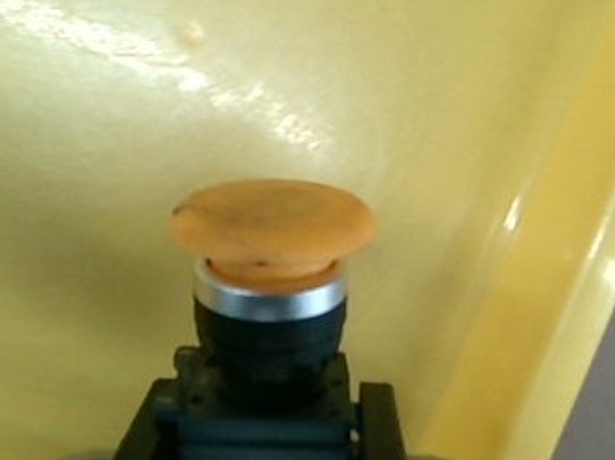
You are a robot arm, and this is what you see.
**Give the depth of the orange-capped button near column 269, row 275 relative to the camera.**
13.9 centimeters

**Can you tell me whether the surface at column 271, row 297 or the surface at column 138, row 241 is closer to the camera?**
The surface at column 271, row 297

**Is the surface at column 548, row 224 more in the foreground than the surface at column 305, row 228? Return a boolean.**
False

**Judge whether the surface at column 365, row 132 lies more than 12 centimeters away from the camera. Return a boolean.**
True

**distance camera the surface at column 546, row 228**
21.0 centimeters

